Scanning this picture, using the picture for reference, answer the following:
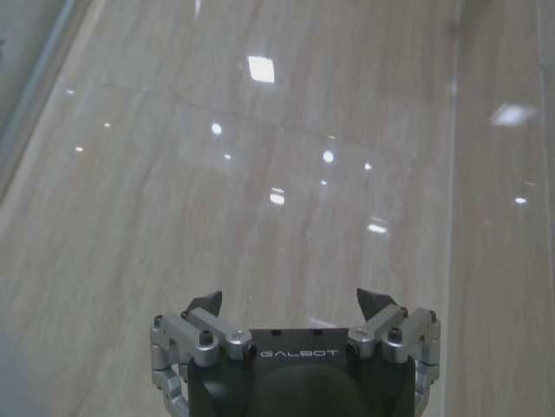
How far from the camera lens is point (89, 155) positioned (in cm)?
71.6

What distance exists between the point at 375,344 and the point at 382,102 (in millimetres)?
652

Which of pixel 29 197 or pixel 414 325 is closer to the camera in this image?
pixel 414 325

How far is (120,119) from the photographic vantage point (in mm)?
736

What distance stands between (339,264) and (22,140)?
84.3cm

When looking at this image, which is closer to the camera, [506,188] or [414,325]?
[414,325]

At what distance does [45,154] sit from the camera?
0.733 meters

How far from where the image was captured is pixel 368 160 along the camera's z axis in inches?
25.89

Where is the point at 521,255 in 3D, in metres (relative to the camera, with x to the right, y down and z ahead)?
(0.346, 0.046, 0.397)

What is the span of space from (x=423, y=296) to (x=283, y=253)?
29.8cm

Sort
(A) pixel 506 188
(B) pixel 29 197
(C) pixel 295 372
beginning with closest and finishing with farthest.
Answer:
(C) pixel 295 372 → (A) pixel 506 188 → (B) pixel 29 197

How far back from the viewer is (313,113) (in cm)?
69.9

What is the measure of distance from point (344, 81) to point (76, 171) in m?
0.704

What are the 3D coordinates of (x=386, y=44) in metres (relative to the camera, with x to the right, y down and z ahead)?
(0.282, -0.333, 0.737)

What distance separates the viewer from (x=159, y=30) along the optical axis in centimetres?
80.3

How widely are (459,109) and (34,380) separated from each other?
104.0cm

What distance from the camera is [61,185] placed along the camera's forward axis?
2.295 ft

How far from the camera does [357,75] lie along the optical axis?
2.358 feet

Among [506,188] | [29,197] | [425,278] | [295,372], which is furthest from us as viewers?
[29,197]

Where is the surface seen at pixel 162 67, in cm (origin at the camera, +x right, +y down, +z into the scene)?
(-32.2, -30.0, 76.8)

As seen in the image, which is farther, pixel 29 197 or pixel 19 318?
pixel 29 197

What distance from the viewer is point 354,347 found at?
12.7 centimetres

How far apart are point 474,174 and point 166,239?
66.0 centimetres
